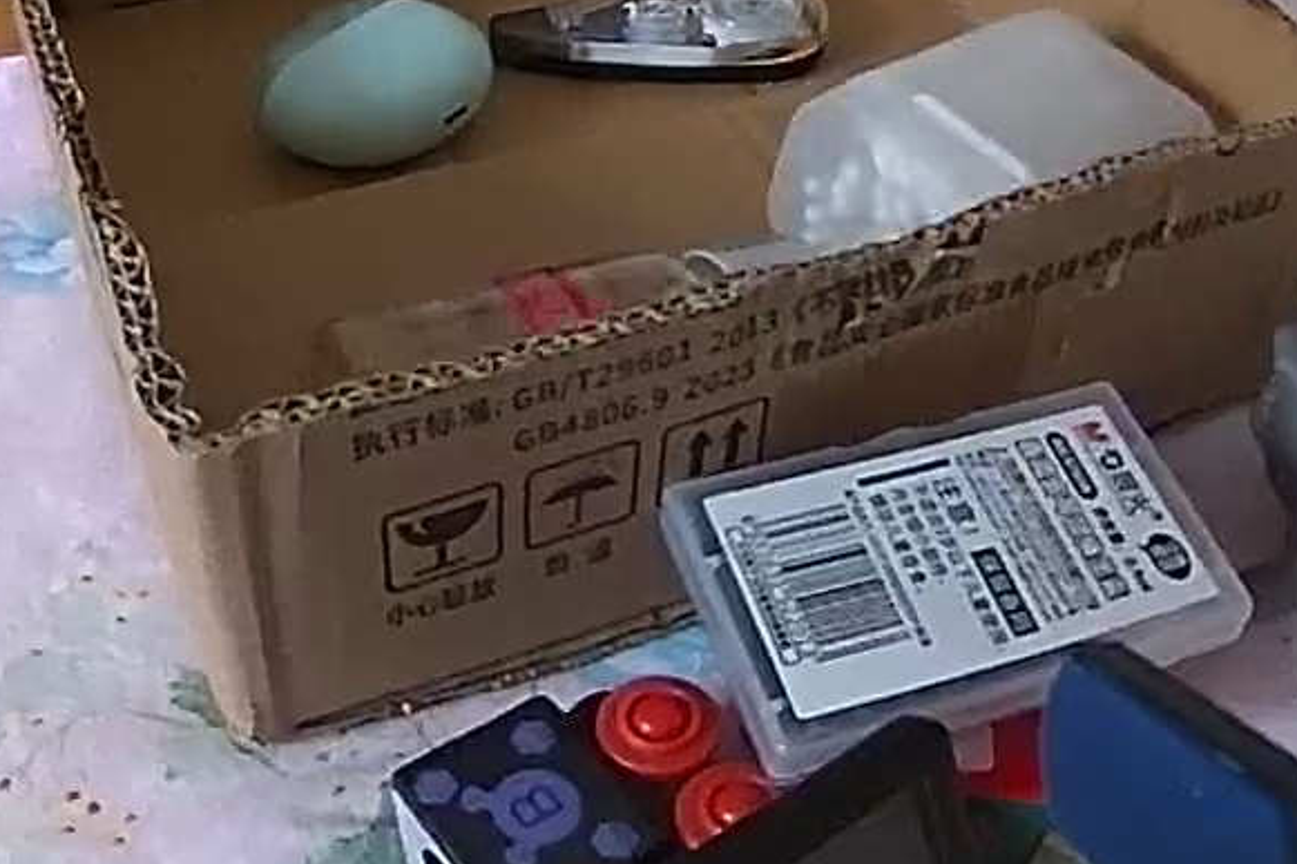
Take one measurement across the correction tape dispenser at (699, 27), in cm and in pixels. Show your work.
Real size ≈ 8.7 cm
Endpoints: (490, 27), (824, 27)
Size in pixels = 824 - 490 = 334 px
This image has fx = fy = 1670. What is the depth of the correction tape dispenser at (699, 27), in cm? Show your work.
Distance = focal length · real size / size in pixels = 1670 · 8.7 / 334 = 43.5 cm
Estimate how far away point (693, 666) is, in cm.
29.4
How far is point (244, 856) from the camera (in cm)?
26.0
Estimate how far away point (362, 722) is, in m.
0.28
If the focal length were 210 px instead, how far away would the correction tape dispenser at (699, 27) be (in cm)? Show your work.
Distance = focal length · real size / size in pixels = 210 · 8.7 / 334 = 5.5 cm
